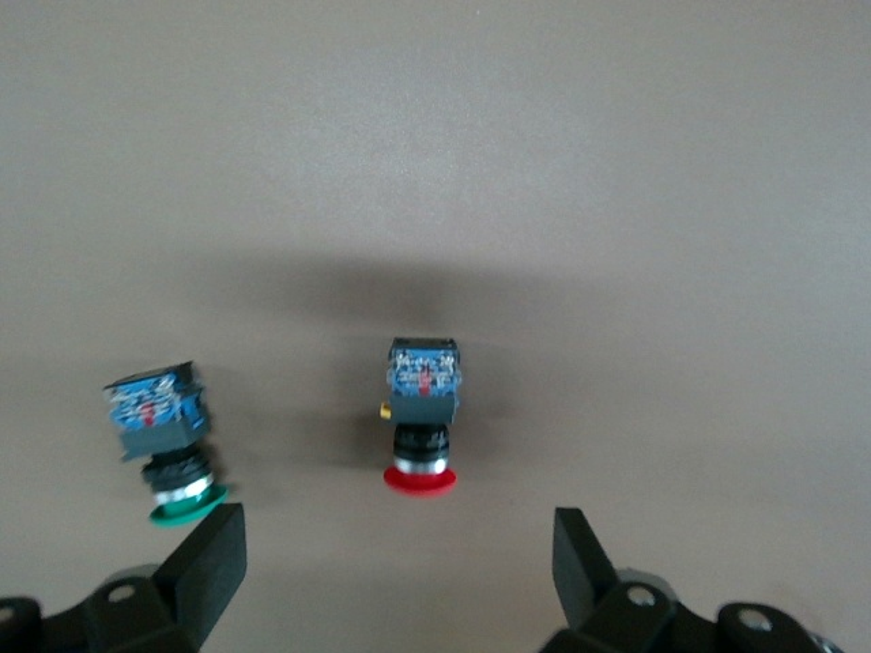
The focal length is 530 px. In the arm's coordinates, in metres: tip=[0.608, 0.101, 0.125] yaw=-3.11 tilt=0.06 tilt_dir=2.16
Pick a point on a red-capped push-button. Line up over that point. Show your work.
Red-capped push-button: pixel (422, 408)
Going straight down, the gripper lands at: (408, 416)
Gap right in the picture ~ 0.007 m
Gap up in the picture ~ 0.004 m
Picture right, in the arm's axes = (cos(yaw), sin(yaw)) = (cos(-3.11), sin(-3.11)) = (-1.000, -0.032)
Picture up, in the arm's axes = (-sin(yaw), cos(yaw)) = (0.032, -1.000)
Move = gap right * picture right + gap up * picture up = 0.007 * (-1.000, -0.032) + 0.004 * (0.032, -1.000) = (-0.007, -0.004) m
New position = tip + move = (0.608, 0.101) + (-0.007, -0.004) = (0.601, 0.097) m
Length of the move = sqrt((-0.007)**2 + (-0.004)**2) = 0.008 m
Lined up already (within 0.02 m)? 0.008 < 0.02, so yes
